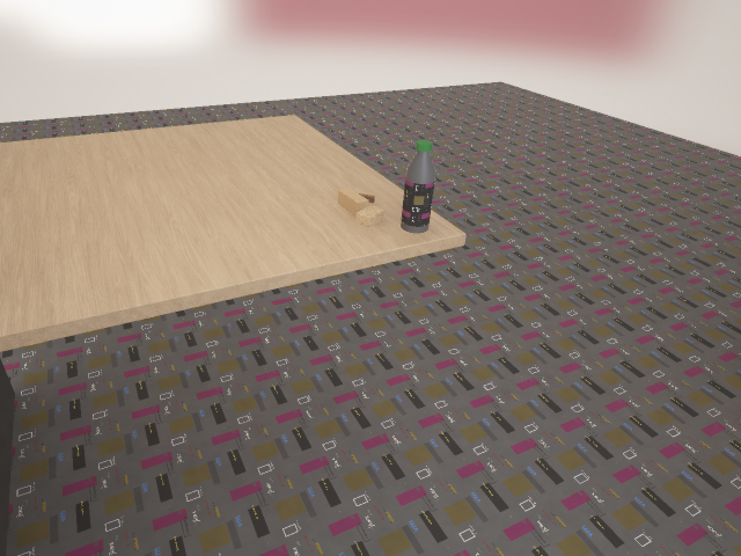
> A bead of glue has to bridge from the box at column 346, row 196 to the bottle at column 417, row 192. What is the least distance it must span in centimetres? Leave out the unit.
8
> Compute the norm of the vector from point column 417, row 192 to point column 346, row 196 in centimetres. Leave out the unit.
18
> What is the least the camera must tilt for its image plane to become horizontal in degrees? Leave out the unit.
58
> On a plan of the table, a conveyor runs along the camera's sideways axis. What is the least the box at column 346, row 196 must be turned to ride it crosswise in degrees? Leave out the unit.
38
